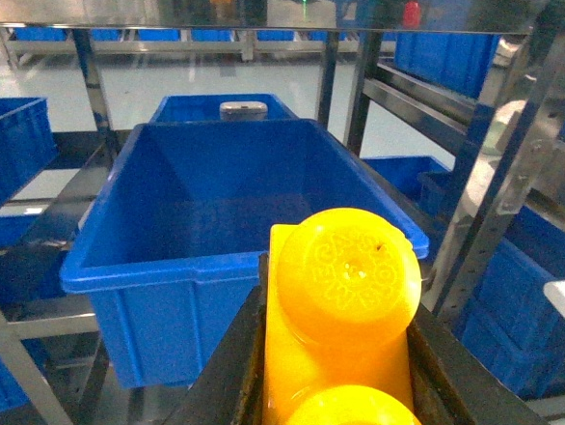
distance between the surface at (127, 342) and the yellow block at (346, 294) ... 37 cm
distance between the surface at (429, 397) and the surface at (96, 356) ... 102 cm
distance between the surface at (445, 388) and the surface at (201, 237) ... 67 cm
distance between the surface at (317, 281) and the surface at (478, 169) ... 56 cm
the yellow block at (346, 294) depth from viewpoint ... 7 cm
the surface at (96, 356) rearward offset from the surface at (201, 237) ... 20 cm
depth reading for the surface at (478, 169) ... 55 cm
